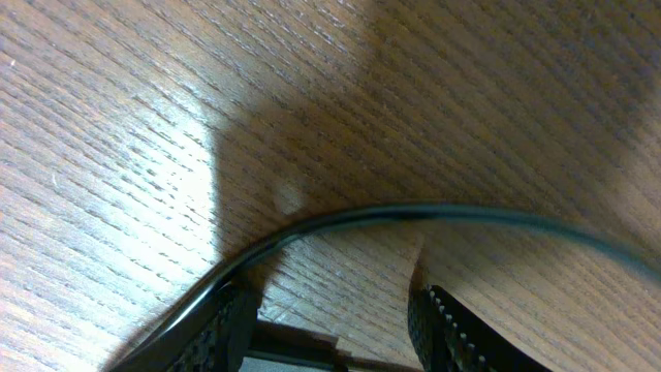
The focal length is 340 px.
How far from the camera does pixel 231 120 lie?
0.259 feet

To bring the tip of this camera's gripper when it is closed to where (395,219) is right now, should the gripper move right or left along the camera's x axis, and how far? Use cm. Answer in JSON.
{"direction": "right", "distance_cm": 1.7}

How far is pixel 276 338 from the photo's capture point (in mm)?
102

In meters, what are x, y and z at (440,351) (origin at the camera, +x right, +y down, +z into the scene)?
(0.027, 0.041, 0.083)

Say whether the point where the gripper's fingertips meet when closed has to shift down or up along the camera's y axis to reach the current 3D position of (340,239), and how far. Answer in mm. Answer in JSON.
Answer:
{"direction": "up", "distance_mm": 20}

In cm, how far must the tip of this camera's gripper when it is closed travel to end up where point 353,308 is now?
0.8

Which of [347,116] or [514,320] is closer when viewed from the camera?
[347,116]

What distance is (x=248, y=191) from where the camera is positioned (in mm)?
85

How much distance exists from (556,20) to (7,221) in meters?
0.141

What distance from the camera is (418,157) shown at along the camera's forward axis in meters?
0.084

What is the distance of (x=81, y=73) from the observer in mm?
74

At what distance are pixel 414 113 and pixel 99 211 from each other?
0.083 meters

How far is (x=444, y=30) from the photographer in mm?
74

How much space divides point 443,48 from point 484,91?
1.5 cm

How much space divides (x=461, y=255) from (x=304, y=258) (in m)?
0.044

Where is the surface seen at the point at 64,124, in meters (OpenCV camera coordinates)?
(-0.062, -0.014, 0.077)

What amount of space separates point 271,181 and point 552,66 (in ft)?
0.238

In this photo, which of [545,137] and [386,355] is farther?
[386,355]

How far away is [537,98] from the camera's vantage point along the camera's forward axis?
0.264ft

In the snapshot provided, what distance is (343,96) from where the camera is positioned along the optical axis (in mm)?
78

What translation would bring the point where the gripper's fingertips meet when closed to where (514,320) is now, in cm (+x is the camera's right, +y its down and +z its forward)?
(5.8, 0.8, 0.9)

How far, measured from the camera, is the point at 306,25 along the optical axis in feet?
0.238

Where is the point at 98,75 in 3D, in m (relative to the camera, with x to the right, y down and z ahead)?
(-0.052, -0.025, 0.074)

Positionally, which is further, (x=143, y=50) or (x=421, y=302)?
(x=421, y=302)
